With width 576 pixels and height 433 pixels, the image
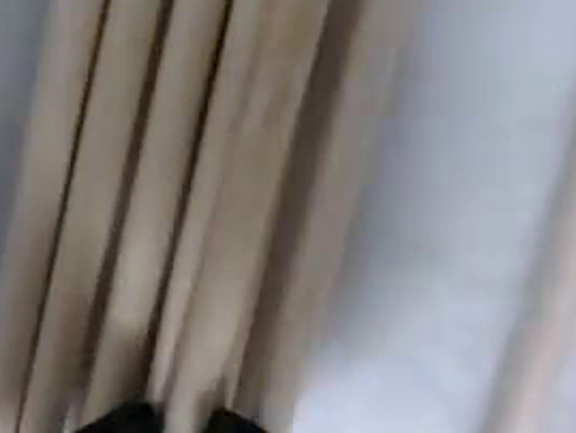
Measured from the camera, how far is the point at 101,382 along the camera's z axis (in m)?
0.137

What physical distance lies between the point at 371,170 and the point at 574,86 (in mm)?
27

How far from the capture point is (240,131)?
0.128m

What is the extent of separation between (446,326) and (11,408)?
0.064 meters

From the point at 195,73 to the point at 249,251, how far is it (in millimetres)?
25

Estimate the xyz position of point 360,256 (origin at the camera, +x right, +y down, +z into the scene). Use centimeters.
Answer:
(1.0, 0.6, 13.5)

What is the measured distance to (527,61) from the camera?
13.0cm

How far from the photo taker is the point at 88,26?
124 millimetres

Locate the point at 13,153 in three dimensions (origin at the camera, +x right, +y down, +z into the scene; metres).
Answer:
(-0.037, -0.009, 0.129)

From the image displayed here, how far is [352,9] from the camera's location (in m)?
0.127

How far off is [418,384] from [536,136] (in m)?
0.038

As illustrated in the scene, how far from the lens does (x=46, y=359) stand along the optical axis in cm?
13.5

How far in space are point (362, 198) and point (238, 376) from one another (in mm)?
31

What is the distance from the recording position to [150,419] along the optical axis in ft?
0.435

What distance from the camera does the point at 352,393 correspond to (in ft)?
0.463

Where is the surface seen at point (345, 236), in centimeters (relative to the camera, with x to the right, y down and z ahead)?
(0.8, 0.3, 13.4)

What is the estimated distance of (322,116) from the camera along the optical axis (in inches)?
5.13
